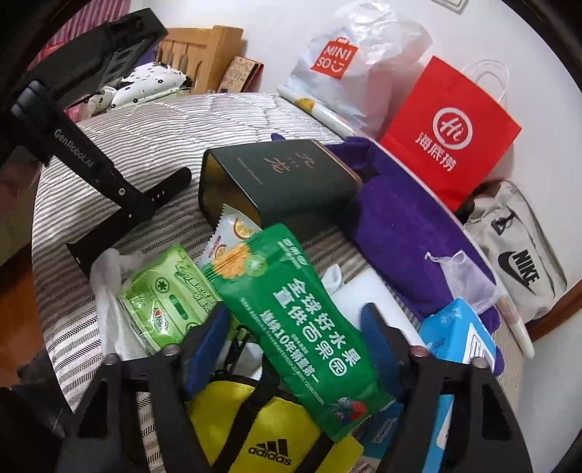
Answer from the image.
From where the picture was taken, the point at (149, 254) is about 0.145 meters away.
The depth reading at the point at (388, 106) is 0.393 meters.
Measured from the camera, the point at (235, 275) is 0.118 meters away.
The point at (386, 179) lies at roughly 0.354 meters from the camera.
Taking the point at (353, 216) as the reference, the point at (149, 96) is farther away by 0.494 meters.
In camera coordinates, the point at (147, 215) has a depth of 0.150 meters.
